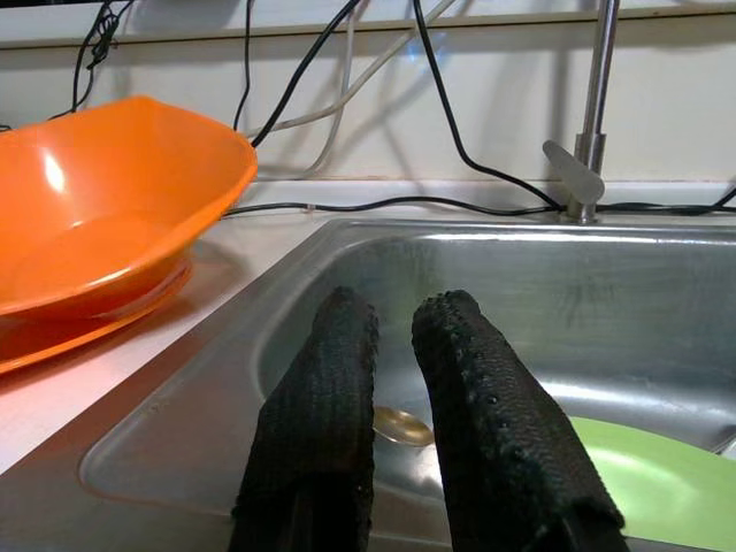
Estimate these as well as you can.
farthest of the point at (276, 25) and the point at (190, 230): point at (276, 25)
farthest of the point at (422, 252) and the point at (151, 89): point at (151, 89)
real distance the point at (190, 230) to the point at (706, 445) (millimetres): 465
